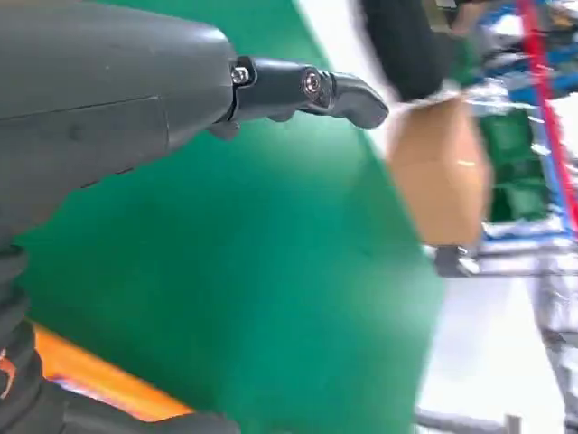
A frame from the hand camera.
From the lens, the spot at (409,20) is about 69.0cm away.
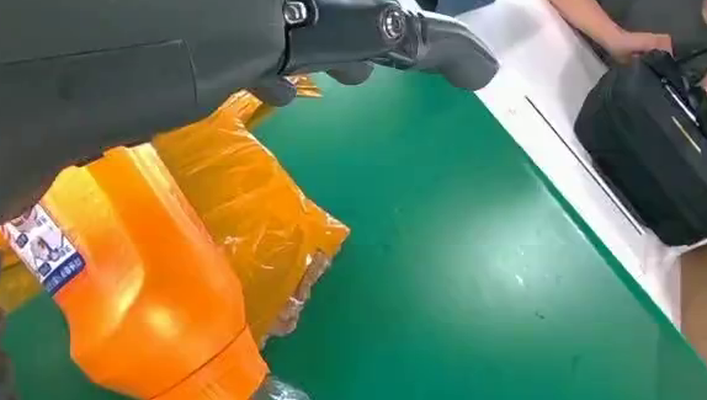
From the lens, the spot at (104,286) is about 22.1cm away.
